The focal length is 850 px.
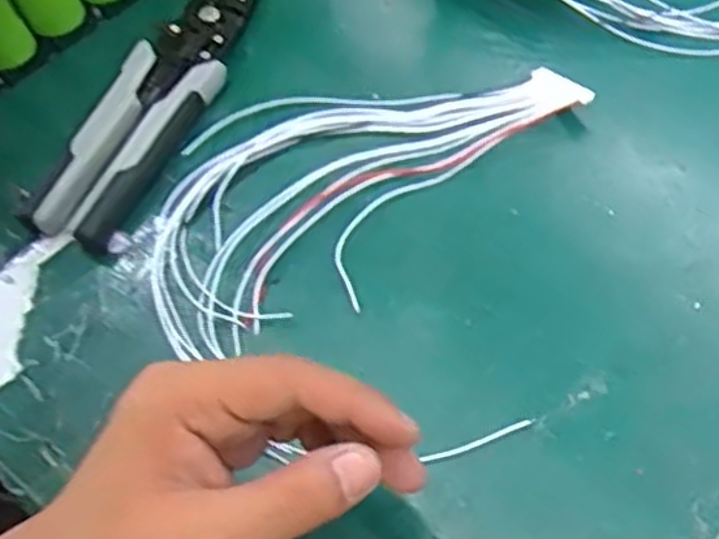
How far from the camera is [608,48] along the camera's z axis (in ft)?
1.58

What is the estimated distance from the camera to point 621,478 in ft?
1.18

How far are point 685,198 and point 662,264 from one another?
44mm

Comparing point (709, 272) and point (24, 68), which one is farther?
point (24, 68)

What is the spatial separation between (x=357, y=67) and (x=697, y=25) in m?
0.23

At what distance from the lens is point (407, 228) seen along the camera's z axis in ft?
1.46

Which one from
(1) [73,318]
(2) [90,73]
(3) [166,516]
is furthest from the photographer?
(2) [90,73]

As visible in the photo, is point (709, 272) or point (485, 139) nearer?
point (709, 272)

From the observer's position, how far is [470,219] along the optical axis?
1.441 feet

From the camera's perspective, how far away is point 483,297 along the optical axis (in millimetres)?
419

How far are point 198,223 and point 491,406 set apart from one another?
0.601 ft

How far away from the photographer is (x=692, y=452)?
35.8 cm

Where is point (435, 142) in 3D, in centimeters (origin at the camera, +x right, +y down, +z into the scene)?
(4.3, -6.8, 46.8)

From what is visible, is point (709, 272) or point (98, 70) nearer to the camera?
point (709, 272)

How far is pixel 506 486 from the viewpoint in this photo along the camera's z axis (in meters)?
0.36

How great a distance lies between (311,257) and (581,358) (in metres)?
0.14

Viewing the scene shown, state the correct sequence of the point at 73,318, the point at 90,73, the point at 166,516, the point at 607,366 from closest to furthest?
the point at 166,516 < the point at 607,366 < the point at 73,318 < the point at 90,73

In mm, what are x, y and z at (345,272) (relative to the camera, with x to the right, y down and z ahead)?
(-5, 2, 432)

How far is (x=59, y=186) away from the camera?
0.47 m

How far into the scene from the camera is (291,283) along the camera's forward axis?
43.5cm

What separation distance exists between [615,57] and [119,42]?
286 millimetres

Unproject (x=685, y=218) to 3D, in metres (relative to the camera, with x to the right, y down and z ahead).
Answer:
(0.168, -0.027, 0.421)

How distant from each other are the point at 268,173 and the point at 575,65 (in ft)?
0.61
